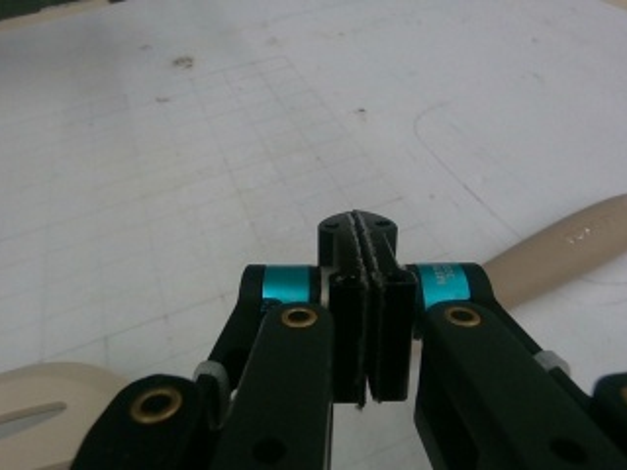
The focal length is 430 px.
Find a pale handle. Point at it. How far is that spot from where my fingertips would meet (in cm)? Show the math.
Where the fingertips would meet: pixel (343, 259), depth ≈ 11.2 cm
Pale handle: pixel (602, 230), depth ≈ 16.4 cm
Ahead = object depth - fingertip depth = 16.4 - 11.2 = 5.2 cm
Right of the fingertips ≈ 10.5 cm
Down from the fingertips ≈ -0.8 cm
Total distance = √(ahead² + right² + down²) = √(5.2² + 10.5² + (-0.8)²) = 11.7 cm
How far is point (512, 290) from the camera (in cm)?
15.4
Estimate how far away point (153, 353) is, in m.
0.16
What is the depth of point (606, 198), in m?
0.18
